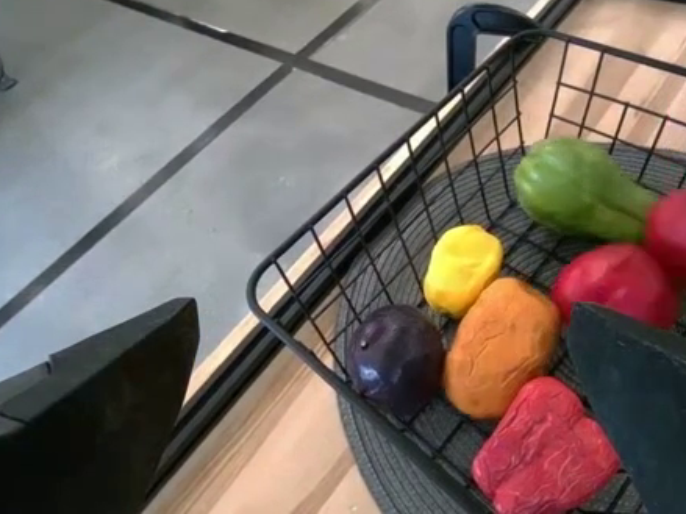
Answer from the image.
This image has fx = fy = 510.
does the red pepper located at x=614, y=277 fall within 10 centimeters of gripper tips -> No.
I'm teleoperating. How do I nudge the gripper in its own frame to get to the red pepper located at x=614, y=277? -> 14.8 centimeters right, then 6.9 centimeters down, then 17.8 centimeters forward.
